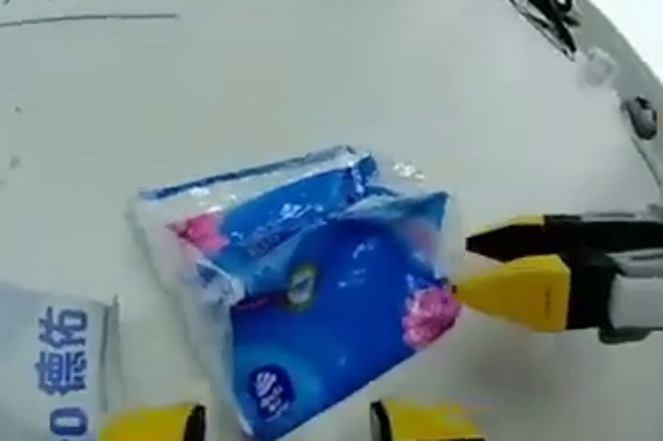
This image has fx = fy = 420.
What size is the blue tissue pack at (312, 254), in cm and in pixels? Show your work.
Actual span ~ 11.0 cm
Opposite edges: (268, 164), (372, 377)
Span in pixels = sqrt((372 - 268)**2 + (377 - 164)**2) = 237 px
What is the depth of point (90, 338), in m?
0.12
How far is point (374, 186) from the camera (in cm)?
21.4
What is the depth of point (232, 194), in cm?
18.9
